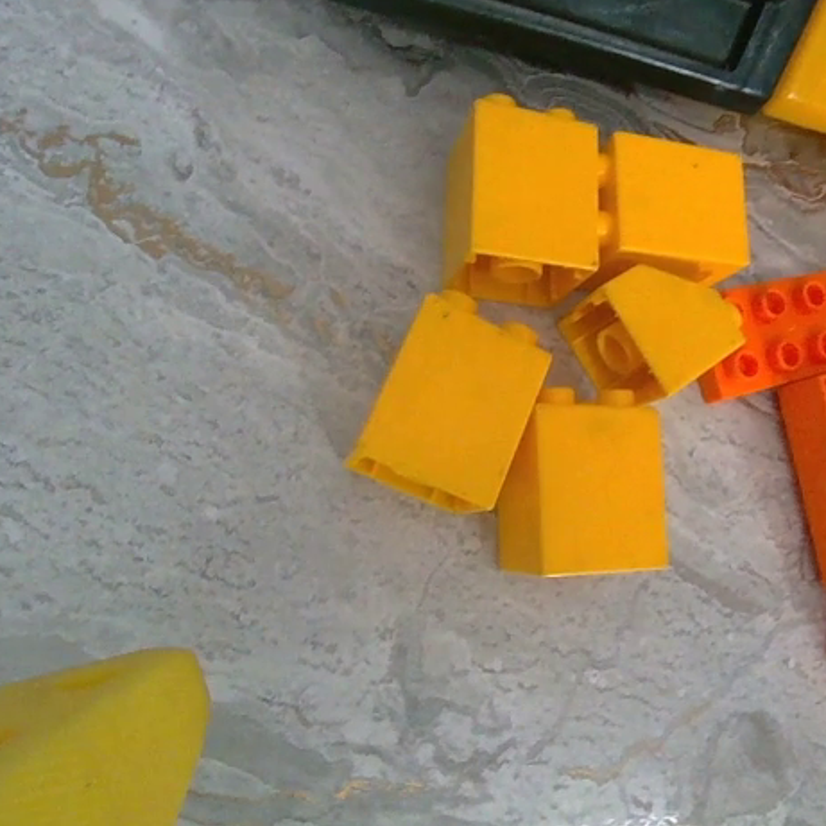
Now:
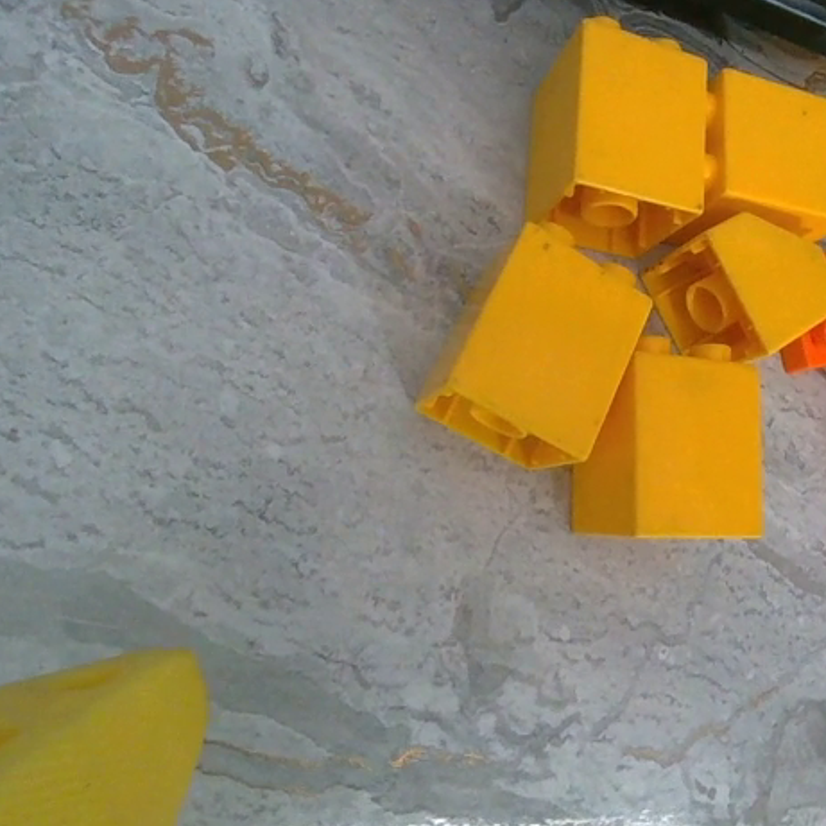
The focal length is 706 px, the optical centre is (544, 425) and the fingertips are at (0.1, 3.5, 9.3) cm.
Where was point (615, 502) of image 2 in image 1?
[528, 543]
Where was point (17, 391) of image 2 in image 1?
out of view
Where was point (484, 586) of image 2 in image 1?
[417, 625]
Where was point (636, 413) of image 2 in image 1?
[539, 462]
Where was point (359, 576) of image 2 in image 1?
[297, 623]
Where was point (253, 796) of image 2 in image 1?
out of view
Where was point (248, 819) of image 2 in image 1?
out of view
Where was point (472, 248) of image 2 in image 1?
[392, 311]
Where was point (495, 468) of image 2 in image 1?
[423, 515]
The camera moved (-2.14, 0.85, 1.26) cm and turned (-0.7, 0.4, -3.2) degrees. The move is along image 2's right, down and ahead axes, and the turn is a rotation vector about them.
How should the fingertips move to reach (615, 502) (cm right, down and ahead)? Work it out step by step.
In image 1: (528, 543)
Lens distortion: small
Without the rotation = (528, 543) rotated by (0.7, -0.4, 3.2) degrees = (517, 533)
Disparity in x = 517 - 615 = -98 px
Pixels from centre = 517 - 544 = -27 px
Depth = (focal length * move right - pixels from centre * move ahead) / disparity = (706 * (-2.14) - (-27) * 1.26) / (-98) = (-1510.84 - (-34.02)) / (-98) = -1476.82 / (-98) = 15.1 cm
Right of the camera = (x - centre x) * depth / focal length = (615 - 544) * 15.1 / 706 = 1.5 cm
Down from the camera = (y - centre y) * depth / focal length = (502 - 425) * 15.1 / 706 = 1.6 cm
From the fingertips = (right, down, depth) - fingertips = (1.5, 1.6, 15.1) - (0.1, 3.5, 9.3) = (1.4, -1.9, 5.8) cm
Would the fingertips close on that exact spot? no
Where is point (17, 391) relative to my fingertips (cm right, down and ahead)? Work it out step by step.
In image 1: out of view, so can't triangulate
Depth ≈ 13.1 cm
Right of the camera = (x - centre x) * depth / focal length = (17 - 544) * 13.1 / 706 = -9.8 cm
Down from the camera = (y - centre y) * depth / focal length = (391 - 425) * 13.1 / 706 = -0.6 cm
From the fingertips = (right, down, depth) - fingertips = (-9.8, -0.6, 13.1) - (0.1, 3.5, 9.3) = (-9.9, -4.1, 3.8) cm
Would the fingertips close on that exact spot? no
